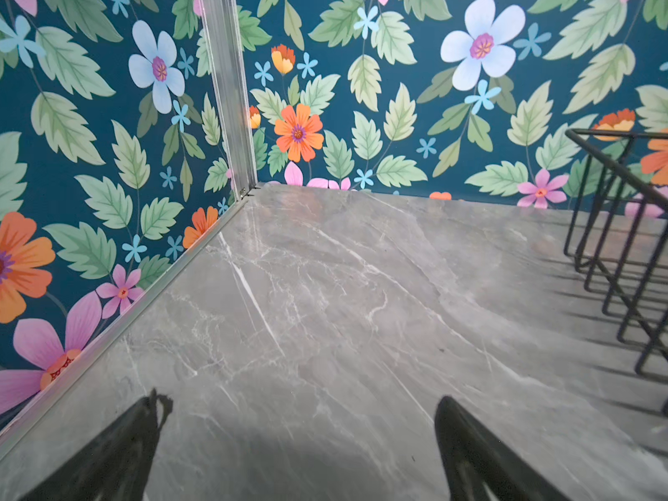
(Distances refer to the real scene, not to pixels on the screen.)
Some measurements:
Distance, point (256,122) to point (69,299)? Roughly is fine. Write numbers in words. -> fifteen inches
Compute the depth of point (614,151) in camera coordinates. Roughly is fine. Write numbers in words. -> sixteen inches
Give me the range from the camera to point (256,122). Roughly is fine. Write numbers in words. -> nineteen inches
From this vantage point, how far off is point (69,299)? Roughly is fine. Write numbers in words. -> ten inches
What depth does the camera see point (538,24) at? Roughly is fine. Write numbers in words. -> fourteen inches
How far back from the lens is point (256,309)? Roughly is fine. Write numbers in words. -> ten inches
